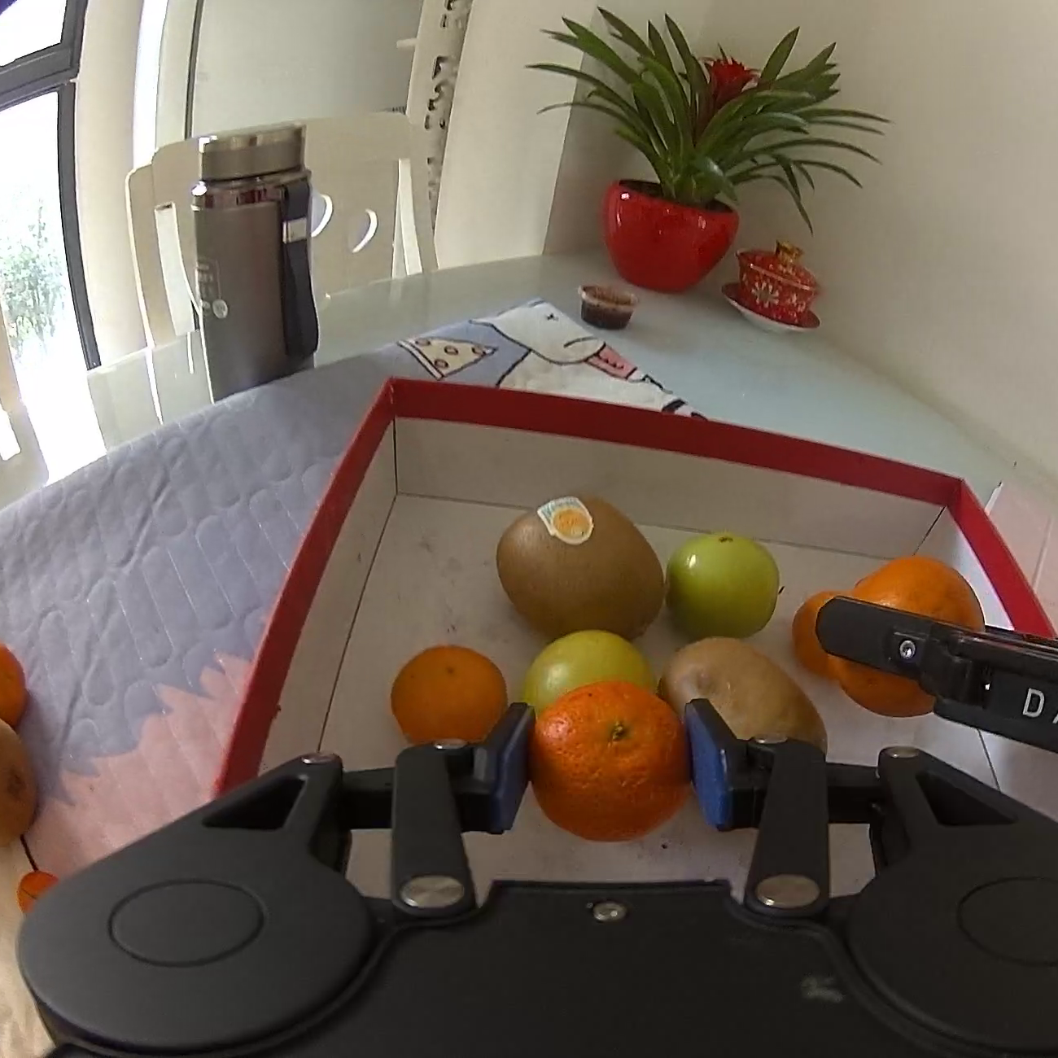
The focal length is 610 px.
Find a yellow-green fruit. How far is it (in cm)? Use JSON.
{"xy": [581, 659], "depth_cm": 19.3}
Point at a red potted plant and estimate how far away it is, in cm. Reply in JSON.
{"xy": [712, 126], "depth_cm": 48.1}
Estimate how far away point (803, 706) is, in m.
0.193
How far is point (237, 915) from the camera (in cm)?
4.9
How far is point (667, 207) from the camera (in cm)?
55.5
